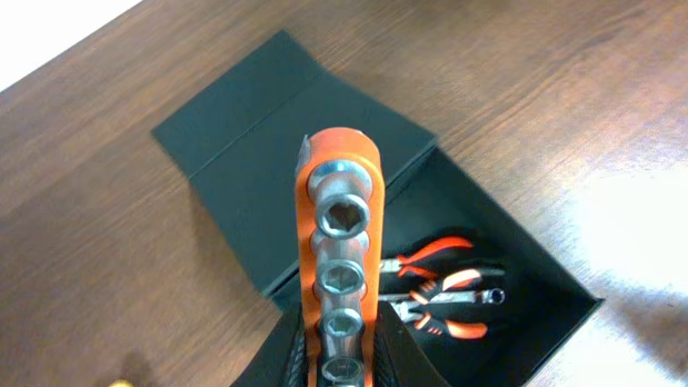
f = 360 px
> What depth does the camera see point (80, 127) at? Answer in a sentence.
It's 422 mm away.
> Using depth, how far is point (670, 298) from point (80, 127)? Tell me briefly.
Roughly 665 mm in a straight line.
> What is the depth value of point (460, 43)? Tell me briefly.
Approximately 430 mm.
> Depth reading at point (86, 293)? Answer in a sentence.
That's 375 mm.
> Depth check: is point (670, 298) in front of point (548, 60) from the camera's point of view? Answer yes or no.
Yes
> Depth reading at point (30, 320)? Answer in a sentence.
The camera is 370 mm from point (30, 320).
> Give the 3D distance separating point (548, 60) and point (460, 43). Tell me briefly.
Roughly 104 mm.
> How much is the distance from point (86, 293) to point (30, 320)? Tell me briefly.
61 mm
